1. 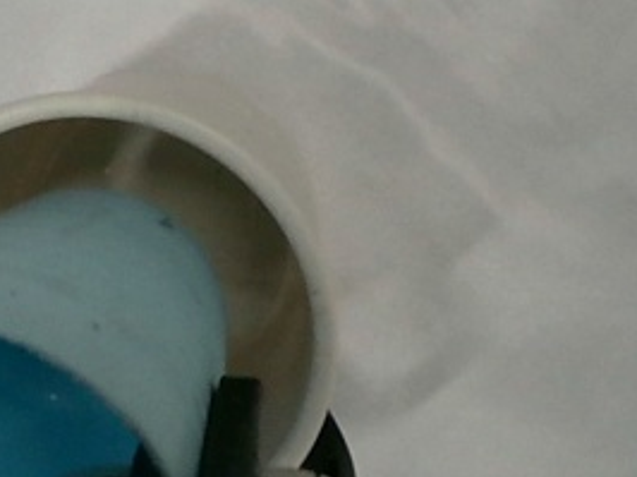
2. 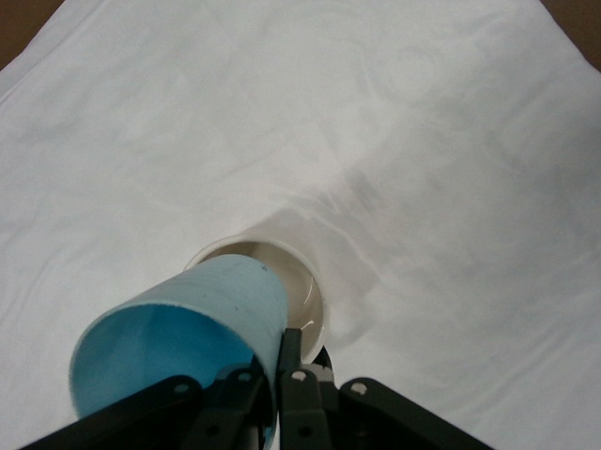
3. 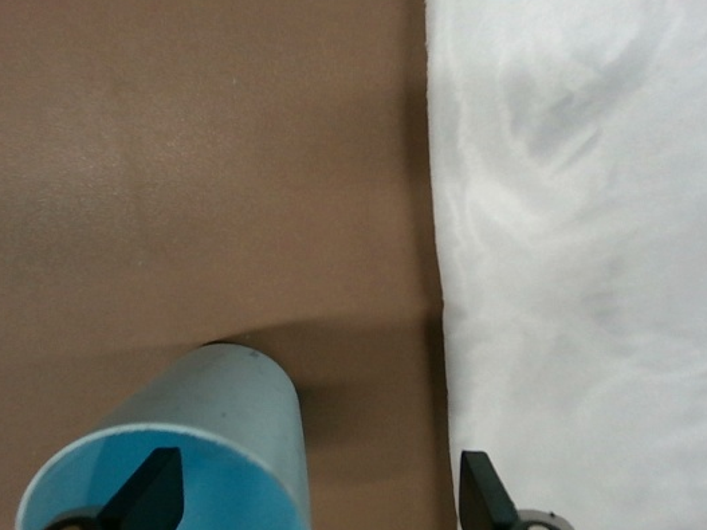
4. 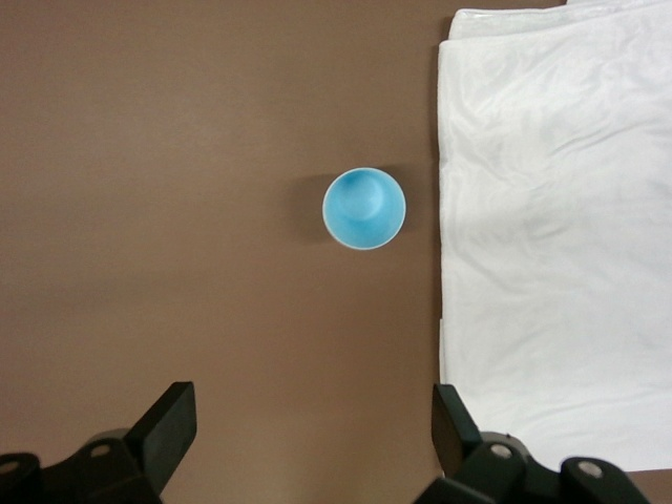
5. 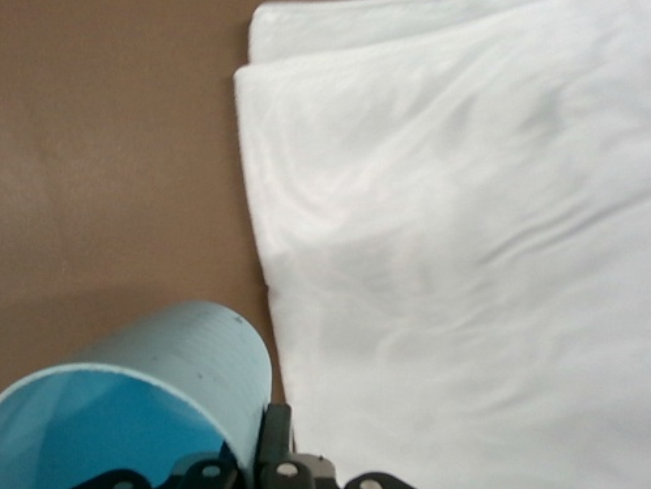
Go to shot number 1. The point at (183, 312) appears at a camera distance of 6.6 inches.
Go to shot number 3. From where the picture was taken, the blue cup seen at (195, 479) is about 7.9 inches away.
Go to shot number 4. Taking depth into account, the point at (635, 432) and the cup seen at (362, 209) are 17.9 inches apart.
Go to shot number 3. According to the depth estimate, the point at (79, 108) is 7.3 inches from the camera.
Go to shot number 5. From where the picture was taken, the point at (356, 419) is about 11.7 inches away.
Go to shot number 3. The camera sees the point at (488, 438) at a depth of 8.2 inches.
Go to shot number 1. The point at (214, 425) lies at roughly 5.8 inches from the camera.
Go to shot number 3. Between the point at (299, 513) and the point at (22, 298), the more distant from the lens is the point at (22, 298).
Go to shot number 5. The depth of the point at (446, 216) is 11.0 inches.
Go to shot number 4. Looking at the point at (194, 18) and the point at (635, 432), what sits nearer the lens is the point at (194, 18).
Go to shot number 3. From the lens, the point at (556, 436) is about 8.2 inches away.
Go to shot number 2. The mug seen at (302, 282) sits 11.7 inches from the camera.
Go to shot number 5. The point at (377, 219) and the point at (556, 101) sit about 4.3 inches from each other.
